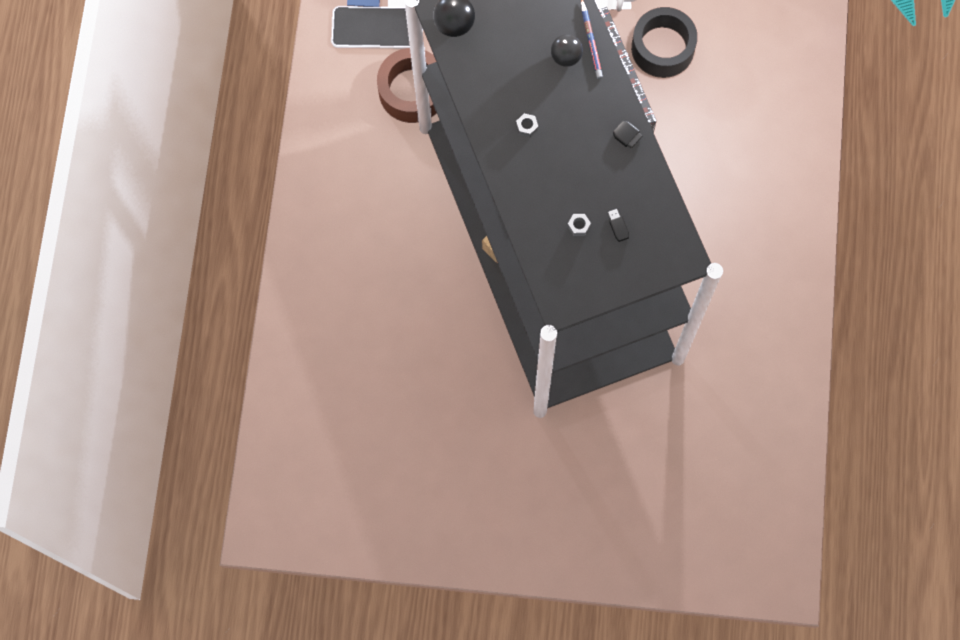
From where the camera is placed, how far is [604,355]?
2623 millimetres

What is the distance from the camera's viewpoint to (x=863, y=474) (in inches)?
126.16

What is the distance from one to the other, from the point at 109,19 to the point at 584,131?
0.803 meters

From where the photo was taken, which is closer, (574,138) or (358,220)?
(574,138)

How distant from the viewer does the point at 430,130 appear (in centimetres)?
272.7

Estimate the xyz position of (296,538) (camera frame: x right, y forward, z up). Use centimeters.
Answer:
(-28.0, 256.3, -33.3)

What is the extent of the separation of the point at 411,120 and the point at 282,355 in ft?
1.440

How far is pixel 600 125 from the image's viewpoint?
2243 millimetres

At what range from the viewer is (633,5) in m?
2.797

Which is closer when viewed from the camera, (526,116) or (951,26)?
(526,116)

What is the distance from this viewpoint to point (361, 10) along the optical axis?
279.0 cm

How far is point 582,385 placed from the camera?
2610 millimetres

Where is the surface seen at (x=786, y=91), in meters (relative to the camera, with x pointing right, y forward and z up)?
(0.502, 2.753, 0.374)

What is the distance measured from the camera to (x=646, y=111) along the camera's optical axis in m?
2.669

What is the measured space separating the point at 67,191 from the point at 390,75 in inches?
22.96

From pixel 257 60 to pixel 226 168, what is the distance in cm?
24.2

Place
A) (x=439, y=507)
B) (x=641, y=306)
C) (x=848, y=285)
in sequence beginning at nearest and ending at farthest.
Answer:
(x=641, y=306)
(x=439, y=507)
(x=848, y=285)
